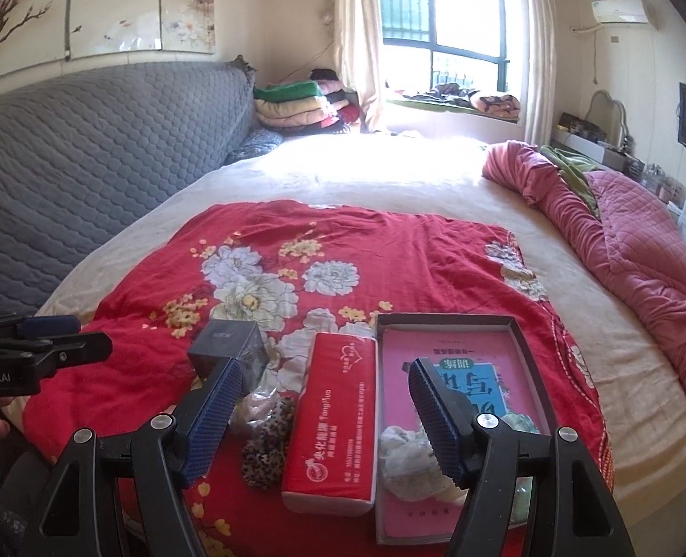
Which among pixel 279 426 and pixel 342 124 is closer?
pixel 279 426

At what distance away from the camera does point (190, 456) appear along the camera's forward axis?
0.06m

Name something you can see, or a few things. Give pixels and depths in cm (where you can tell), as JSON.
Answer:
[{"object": "grey padded headboard", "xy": [70, 157]}, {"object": "tissue pack", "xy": [338, 411], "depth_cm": 24.3}]

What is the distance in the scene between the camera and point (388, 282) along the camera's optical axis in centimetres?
53.4

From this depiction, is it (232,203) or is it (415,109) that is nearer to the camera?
(232,203)

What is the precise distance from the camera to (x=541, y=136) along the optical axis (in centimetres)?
221.5

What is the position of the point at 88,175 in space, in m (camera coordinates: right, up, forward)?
(-0.744, 0.314, 0.590)

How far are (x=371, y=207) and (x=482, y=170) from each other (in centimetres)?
68.0

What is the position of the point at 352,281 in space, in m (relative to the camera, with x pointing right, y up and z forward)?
(0.016, -0.006, 0.537)

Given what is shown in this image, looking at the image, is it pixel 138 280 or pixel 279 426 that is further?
pixel 138 280

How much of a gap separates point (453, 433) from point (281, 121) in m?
2.05

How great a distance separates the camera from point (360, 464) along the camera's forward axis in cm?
20.5

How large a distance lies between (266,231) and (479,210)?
0.62 meters

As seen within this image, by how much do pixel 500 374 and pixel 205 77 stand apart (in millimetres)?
1685

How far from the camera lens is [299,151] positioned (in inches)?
54.66

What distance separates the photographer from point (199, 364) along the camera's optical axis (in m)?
0.33

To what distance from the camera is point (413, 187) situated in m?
0.95

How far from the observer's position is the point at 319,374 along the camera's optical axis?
0.903 feet
